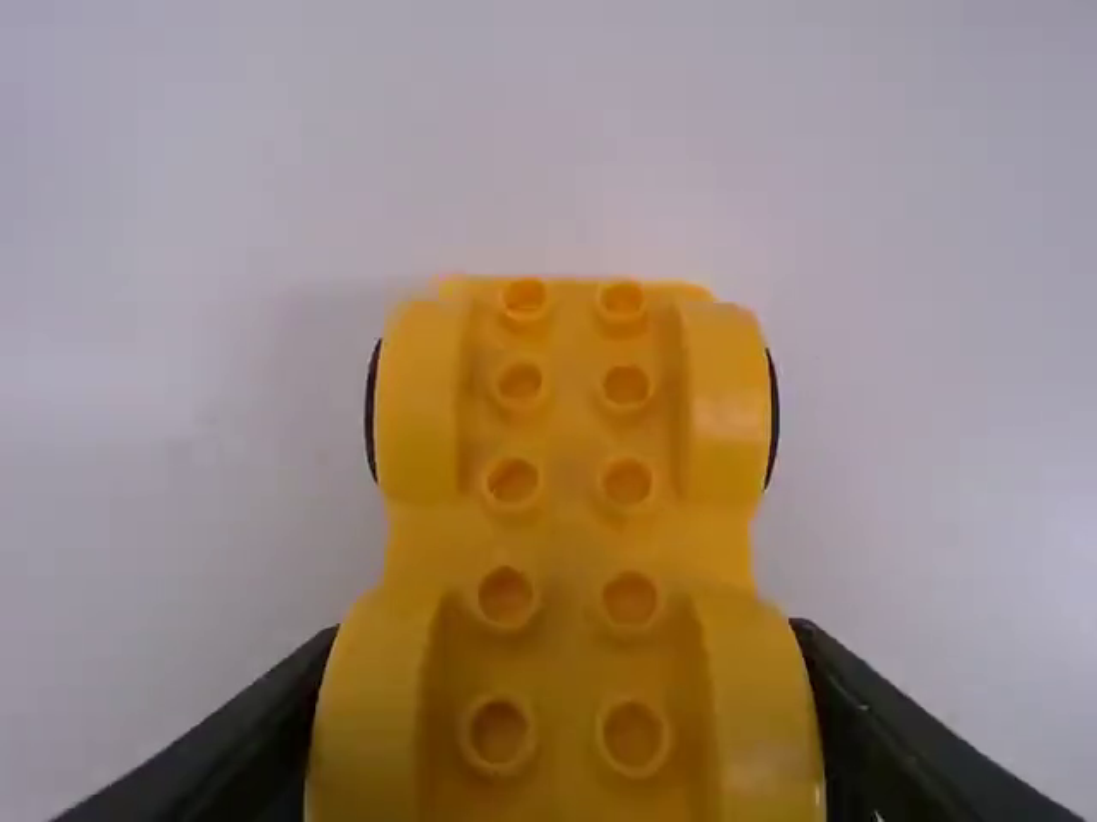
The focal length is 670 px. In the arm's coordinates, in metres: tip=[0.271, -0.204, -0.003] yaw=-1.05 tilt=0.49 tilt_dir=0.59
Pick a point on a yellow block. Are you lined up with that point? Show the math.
Yellow block: pixel (566, 651)
Where the gripper would land: (566, 660)
Offset right in the image ~ 0.000 m
Offset up in the image ~ 0.006 m
Image right, in the arm's axes = (cos(yaw), sin(yaw)) = (cos(-1.05), sin(-1.05)) = (0.498, -0.867)
Image up, in the arm's axes = (-sin(yaw), cos(yaw)) = (0.867, 0.498)
Move = offset right * image right + offset up * image up = 0.000 * (0.498, -0.867) + 0.006 * (0.867, 0.498) = (0.005, 0.003) m
Target = tip + move = (0.271, -0.204) + (0.005, 0.003) = (0.276, -0.201) m
Length of the move = sqrt(0.005**2 + 0.003**2) = 0.006 m
Lined up (within 0.02 m)? 0.006 < 0.02, so yes
